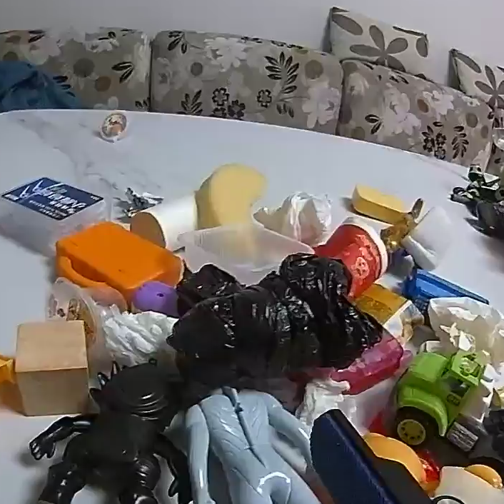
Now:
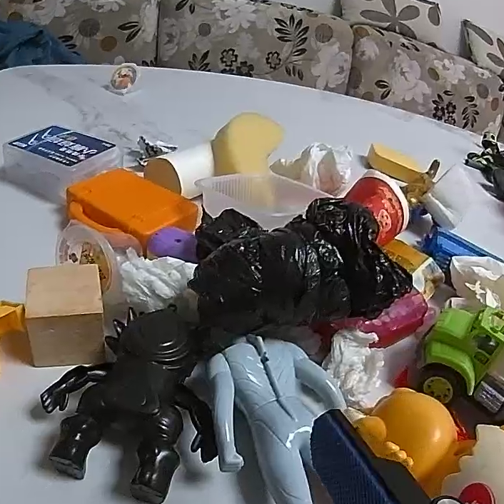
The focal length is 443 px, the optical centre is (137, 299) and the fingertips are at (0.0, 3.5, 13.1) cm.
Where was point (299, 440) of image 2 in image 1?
[270, 485]
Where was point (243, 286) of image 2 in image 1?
[216, 343]
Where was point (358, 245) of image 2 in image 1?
[327, 300]
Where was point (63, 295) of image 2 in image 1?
[50, 350]
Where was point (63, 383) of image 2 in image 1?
[51, 433]
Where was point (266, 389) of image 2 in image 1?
[240, 438]
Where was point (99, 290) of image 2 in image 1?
[84, 345]
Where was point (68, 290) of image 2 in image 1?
[56, 345]
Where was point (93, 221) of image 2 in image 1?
[81, 276]
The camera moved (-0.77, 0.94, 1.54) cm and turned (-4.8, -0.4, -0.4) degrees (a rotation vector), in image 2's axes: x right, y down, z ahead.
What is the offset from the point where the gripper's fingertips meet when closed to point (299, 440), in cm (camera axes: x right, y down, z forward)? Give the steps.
In image 1: (270, 485)
Lens distortion: noticeable, but triangulation still works here
Without the rotation = (270, 485) rotated by (4.8, 0.4, 0.4) degrees = (268, 444)
Parallax in x = 268 − 299 = -31 px
Pixels from centre = 268 − 137 = 131 px
Depth = (focal length × move right − pixels from centre × move ahead) / parallax = (443 × (-0.77) − 131 × 1.54) / (-31) = (-341.11 − 201.74) / (-31) = -542.85 / (-31) = 17.5 cm
Right of the camera ≈ 7.0 cm
Down from the camera ≈ 6.1 cm
Offset = (right, down, depth) − fingertips = (7.0, 6.1, 17.5) − (0.0, 3.5, 13.1) = (7.0, 2.6, 4.4) cm
Would closing now pinch that exact spot? no
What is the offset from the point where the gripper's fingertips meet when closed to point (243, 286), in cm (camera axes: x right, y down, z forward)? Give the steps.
In image 1: (216, 343)
Lens distortion: small
Without the rotation = (216, 343) rotated by (4.8, 0.4, 0.4) degrees = (219, 306)
Parallax in x = 219 − 243 = -24 px
Pixels from centre = 219 − 137 = 82 px
Depth = (focal length × move right − pixels from centre × move ahead) / parallax = (443 × (-0.77) − 82 × 1.54) / (-24) = (-341.11 − 126.28) / (-24) = -467.39 / (-24) = 19.5 cm
Right of the camera = (x − centre x) × depth / focal length = (243 − 137) × 19.5 / 443 = 4.7 cm
Down from the camera = (y − centre y) × depth / focal length = (286 − 299) × 19.5 / 443 = -0.6 cm
Offset = (right, down, depth) − fingertips = (4.7, -0.6, 19.5) − (0.0, 3.5, 13.1) = (4.7, -4.1, 6.4) cm
Would closing now pinch that exact spot? no
